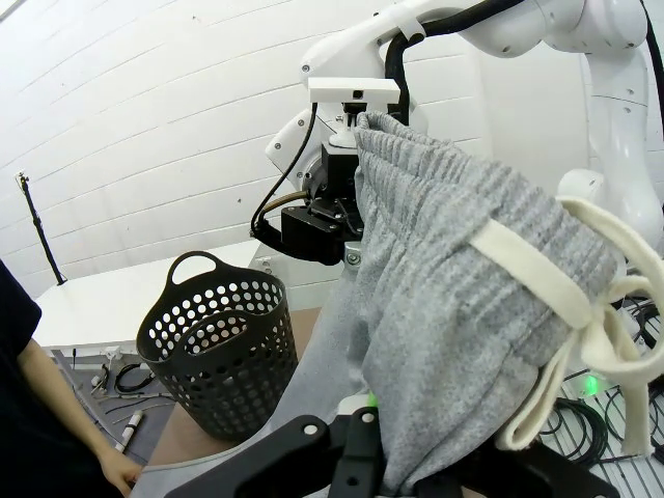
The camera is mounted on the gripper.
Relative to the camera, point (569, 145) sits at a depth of 1.47 m.
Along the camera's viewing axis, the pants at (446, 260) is 0.08 m out.
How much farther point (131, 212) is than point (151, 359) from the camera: 1.23 m.
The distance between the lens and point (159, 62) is 1.44 m.
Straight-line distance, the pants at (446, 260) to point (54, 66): 2.22 m.
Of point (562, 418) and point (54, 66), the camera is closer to point (562, 418).
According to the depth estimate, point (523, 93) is 1.41 m from the camera.
